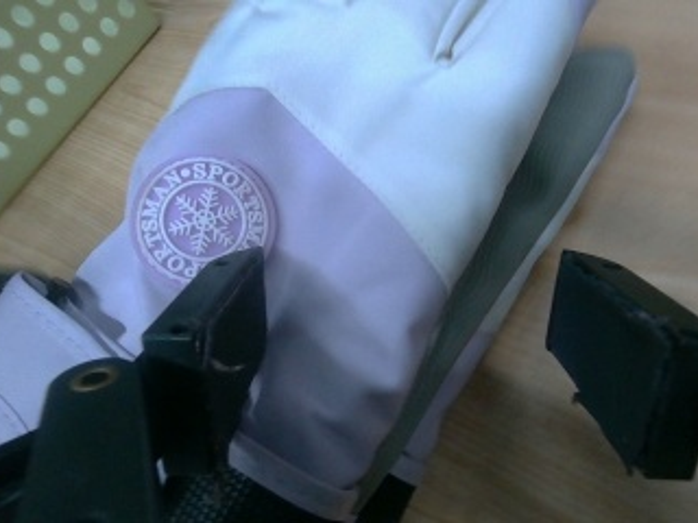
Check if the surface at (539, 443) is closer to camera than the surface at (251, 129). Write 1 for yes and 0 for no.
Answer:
0
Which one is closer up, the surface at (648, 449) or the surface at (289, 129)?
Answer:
The surface at (648, 449)
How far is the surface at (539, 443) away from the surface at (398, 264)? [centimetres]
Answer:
7.0 cm
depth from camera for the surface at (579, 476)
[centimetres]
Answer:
11.6 cm
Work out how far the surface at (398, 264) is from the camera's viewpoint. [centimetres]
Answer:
8.8 cm
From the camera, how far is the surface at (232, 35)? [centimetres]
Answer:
10.0 cm
